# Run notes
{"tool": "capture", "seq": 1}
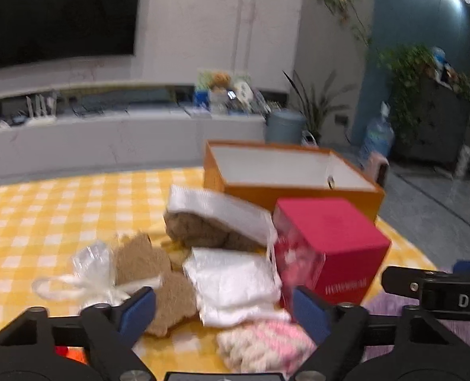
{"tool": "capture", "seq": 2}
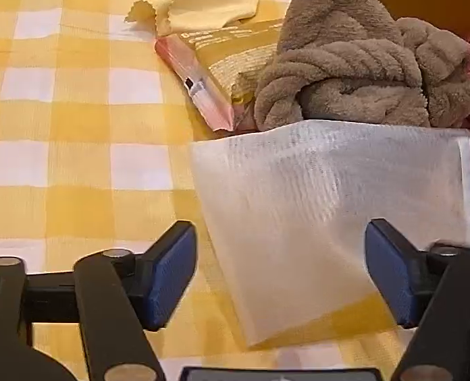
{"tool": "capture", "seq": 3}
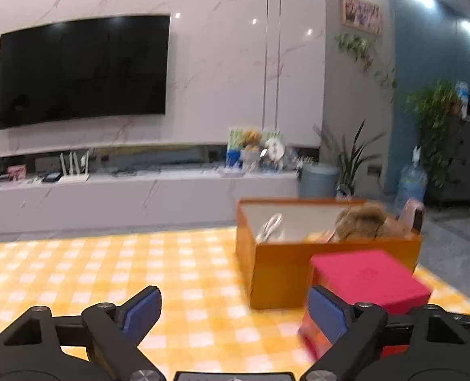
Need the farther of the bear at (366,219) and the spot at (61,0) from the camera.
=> The spot at (61,0)
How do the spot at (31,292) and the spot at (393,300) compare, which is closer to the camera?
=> The spot at (393,300)
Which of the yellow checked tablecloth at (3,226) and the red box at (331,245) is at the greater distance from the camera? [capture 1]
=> The yellow checked tablecloth
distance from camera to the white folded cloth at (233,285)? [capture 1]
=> About 306 mm
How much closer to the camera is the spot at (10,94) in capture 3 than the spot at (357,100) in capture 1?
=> 954 mm
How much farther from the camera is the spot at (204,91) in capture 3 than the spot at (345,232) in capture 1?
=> 1656 mm
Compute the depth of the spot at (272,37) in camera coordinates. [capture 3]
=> About 1983 mm
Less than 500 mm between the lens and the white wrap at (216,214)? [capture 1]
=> Yes
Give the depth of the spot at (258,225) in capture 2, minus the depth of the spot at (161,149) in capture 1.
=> -1644 mm
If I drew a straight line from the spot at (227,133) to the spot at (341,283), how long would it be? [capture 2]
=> About 110 mm
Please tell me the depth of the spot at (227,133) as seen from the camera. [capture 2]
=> About 273 mm
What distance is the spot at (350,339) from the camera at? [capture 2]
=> About 222 mm
